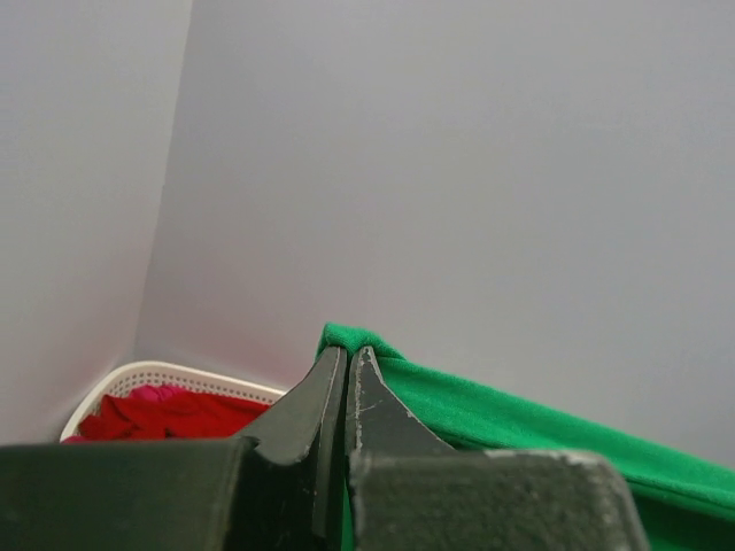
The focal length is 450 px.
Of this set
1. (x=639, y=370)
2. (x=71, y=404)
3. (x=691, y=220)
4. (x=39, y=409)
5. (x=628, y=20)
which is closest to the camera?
(x=39, y=409)

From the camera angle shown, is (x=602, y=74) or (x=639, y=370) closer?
(x=602, y=74)

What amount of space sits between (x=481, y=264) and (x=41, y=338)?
58.3 cm

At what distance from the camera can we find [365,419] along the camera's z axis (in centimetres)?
8.4

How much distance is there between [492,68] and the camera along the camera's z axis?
1.963ft

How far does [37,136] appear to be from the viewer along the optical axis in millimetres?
381

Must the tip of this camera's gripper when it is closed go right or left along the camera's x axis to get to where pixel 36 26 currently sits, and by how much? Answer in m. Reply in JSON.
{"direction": "left", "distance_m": 0.256}

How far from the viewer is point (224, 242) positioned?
0.699m

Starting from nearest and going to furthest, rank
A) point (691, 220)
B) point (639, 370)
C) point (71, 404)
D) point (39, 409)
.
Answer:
1. point (39, 409)
2. point (71, 404)
3. point (691, 220)
4. point (639, 370)

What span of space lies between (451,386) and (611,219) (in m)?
0.634

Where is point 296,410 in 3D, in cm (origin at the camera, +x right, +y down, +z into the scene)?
(-1.5, 2.6, 8.8)

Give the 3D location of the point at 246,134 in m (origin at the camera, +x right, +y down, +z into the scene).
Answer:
(-0.184, -0.207, 0.638)

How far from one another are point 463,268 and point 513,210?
115 millimetres

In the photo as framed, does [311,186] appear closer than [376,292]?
Yes

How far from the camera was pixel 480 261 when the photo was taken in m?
0.699

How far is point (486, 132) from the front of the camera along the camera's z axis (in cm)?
62.9

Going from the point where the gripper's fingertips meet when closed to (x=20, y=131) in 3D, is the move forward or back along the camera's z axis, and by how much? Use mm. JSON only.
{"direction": "forward", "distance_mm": 212}

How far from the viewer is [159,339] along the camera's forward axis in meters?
0.768

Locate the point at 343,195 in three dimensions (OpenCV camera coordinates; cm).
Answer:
(-4.6, -12.4, 66.7)

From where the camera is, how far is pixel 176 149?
0.647 m

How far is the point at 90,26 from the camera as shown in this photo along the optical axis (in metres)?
0.405

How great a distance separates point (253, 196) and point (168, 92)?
0.574 ft

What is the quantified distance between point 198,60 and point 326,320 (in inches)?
16.70

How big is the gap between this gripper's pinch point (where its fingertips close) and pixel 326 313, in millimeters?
597

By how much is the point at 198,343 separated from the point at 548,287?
1.943 ft

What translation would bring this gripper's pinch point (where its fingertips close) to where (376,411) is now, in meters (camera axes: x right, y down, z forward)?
(0.008, 0.001, -0.061)

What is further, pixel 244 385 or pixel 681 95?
pixel 244 385
